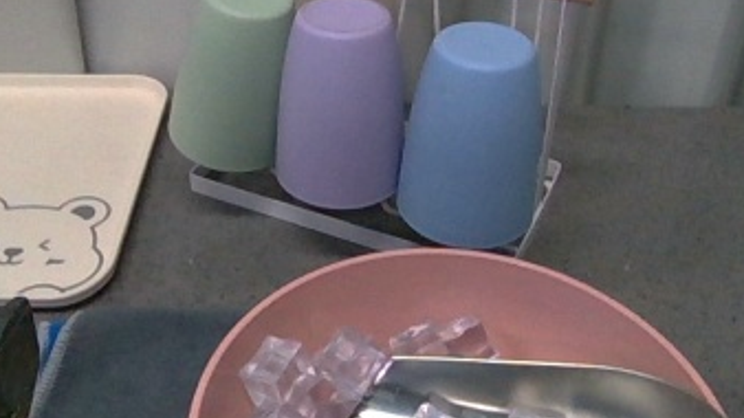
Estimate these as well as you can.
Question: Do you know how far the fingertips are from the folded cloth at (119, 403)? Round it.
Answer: About 37 cm straight-line.

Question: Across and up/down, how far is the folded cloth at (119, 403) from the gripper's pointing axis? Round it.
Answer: It's 10 cm to the left and 27 cm down in the gripper's frame.

